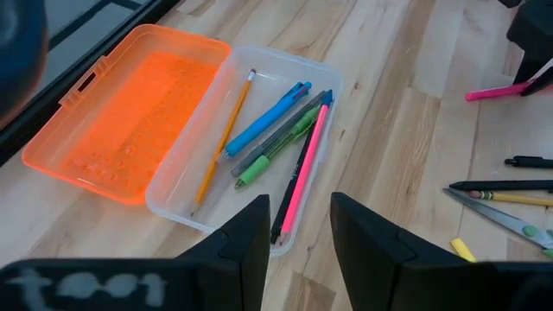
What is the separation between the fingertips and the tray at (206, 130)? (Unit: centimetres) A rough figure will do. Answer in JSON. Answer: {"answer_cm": 22}
